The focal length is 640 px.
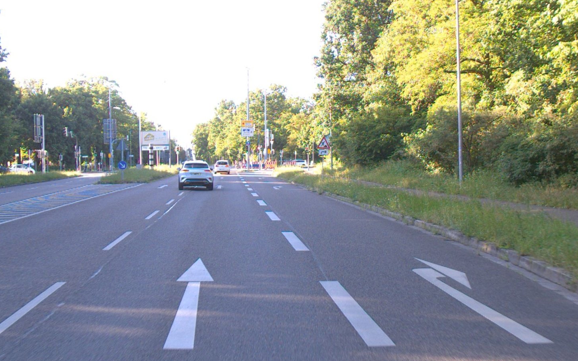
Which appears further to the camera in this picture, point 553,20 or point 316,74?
point 316,74

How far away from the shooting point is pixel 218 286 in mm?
8017

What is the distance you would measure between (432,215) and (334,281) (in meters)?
7.86

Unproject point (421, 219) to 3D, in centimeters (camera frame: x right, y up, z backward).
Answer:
(338, -95, -1645)

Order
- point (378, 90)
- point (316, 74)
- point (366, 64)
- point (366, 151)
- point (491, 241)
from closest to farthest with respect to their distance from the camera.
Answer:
point (491, 241), point (366, 151), point (378, 90), point (366, 64), point (316, 74)

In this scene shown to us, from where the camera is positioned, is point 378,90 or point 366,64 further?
point 366,64

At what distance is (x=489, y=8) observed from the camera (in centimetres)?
2040

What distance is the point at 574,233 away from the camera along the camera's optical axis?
1034 centimetres

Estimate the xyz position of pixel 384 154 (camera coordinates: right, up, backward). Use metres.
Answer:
(7.54, 1.97, -50.89)

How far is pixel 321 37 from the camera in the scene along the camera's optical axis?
60242mm

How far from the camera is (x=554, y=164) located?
21054mm

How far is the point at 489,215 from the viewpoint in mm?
12883

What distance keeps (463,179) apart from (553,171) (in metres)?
5.98

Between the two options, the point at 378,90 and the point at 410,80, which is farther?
the point at 378,90

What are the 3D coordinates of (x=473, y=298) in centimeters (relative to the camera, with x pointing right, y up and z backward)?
(214, -131, -752)

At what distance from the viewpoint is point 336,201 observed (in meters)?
26.4

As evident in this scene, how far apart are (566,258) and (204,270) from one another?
5.03 metres

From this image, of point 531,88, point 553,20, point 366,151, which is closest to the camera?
point 553,20

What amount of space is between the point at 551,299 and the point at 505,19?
1421 cm

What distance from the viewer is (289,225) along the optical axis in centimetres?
1603

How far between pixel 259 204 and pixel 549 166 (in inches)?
403

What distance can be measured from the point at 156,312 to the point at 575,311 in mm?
4441

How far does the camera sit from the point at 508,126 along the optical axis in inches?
1064
